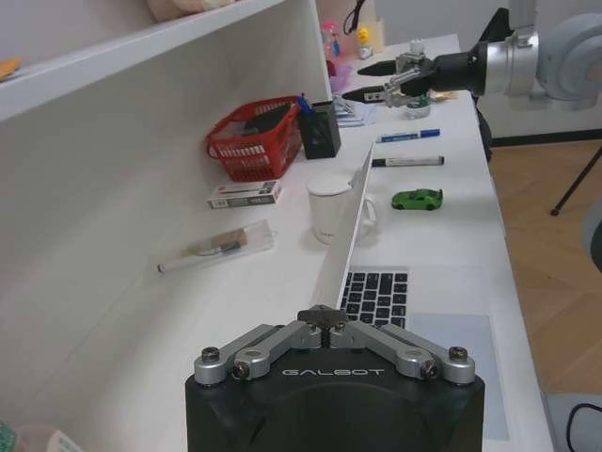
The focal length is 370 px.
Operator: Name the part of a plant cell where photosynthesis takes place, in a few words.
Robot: The chloroplast
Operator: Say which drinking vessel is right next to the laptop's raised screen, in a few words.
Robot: A white mug
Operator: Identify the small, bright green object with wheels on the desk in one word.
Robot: Car
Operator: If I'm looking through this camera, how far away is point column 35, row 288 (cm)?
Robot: about 47.1 cm
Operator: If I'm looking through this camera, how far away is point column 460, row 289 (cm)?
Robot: about 43.5 cm
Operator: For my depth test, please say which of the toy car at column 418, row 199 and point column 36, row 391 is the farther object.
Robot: the toy car at column 418, row 199
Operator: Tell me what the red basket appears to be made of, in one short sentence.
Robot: The red basket appears to be made of plastic.
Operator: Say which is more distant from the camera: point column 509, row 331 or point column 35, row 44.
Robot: point column 35, row 44
